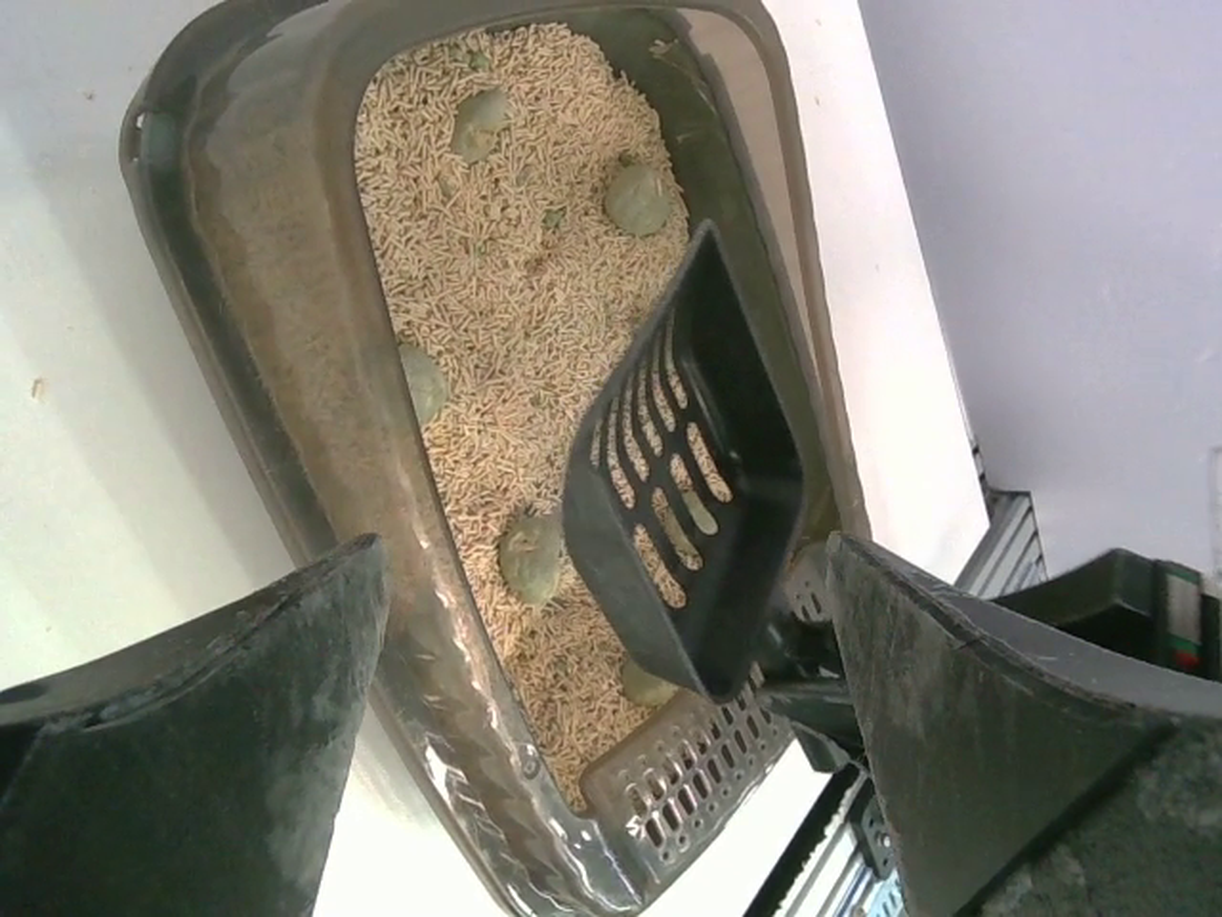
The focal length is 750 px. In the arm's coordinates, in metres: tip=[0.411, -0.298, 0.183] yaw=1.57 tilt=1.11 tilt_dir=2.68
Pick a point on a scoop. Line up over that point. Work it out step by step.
Scoop: pixel (697, 497)
Where the gripper would land: (425, 541)
Error right in the image ≈ 0.092 m
Error up in the image ≈ 0.012 m
Image right, in the arm's axes = (cos(yaw), sin(yaw)) = (cos(1.57), sin(1.57)) = (0.001, 1.000)
Image up, in the arm's axes = (-sin(yaw), cos(yaw)) = (-1.000, 0.001)
Move = error right × image right + error up × image up = 0.092 × (0.001, 1.000) + 0.012 × (-1.000, 0.001) = (-0.012, 0.092) m
New position = tip + move = (0.411, -0.298) + (-0.012, 0.092) = (0.399, -0.206) m
Length of the move = √((-0.012)² + 0.092²) = 0.093 m
Lined up before the move (within 0.02 m)? 0.093 ≥ 0.02, so no
